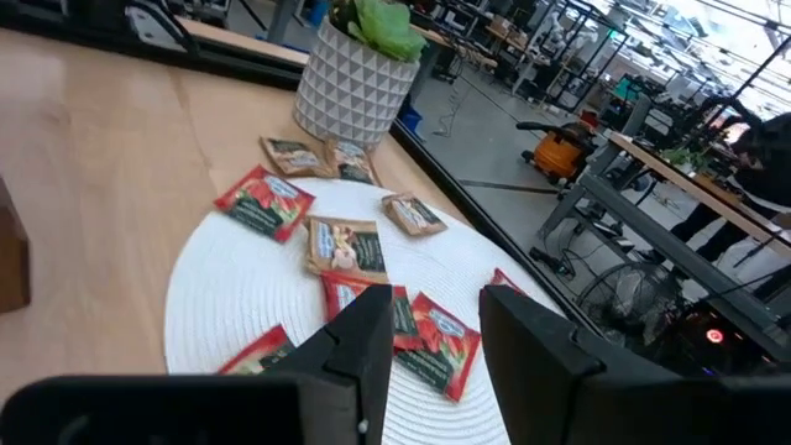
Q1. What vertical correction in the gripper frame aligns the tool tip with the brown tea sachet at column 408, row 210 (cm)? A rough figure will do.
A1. The gripper's vertical error to the brown tea sachet at column 408, row 210, expressed in its own frame, is 8 centimetres down.

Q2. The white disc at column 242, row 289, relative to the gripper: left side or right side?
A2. To reach the white disc at column 242, row 289, the hand has to go left.

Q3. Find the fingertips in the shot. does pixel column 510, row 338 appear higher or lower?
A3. Pixel column 510, row 338 is lower in the shot.

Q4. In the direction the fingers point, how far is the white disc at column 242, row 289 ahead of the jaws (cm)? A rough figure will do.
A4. The forward offset of the white disc at column 242, row 289 from the gripper's fingertips along the tool axis is 14 centimetres.

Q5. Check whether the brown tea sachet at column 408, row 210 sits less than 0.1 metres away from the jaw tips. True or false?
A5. false

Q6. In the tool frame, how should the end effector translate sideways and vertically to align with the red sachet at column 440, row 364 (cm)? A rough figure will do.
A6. To center the red sachet at column 440, row 364 on the tool axis, the gripper moves 2 centimetres to the right and 14 centimetres down.

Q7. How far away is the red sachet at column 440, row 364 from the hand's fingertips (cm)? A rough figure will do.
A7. The Euclidean distance from the gripper fingertips to the red sachet at column 440, row 364 is 20 centimetres.

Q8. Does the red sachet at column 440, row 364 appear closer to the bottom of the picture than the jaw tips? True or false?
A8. True.

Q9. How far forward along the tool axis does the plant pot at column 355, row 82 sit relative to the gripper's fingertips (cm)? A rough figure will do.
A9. The along-axis distance from the fingertips to the plant pot at column 355, row 82 works out to 39 centimetres.

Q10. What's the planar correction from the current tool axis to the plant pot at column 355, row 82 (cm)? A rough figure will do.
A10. The sideways and vertical offset from the gripper's axis to the plant pot at column 355, row 82 is 6 centimetres to the left and 5 centimetres up.

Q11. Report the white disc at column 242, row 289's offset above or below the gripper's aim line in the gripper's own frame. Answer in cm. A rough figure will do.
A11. The TCP, moving up or down in the end effector's frame to center on the white disc at column 242, row 289, needs to go 8 centimetres down.

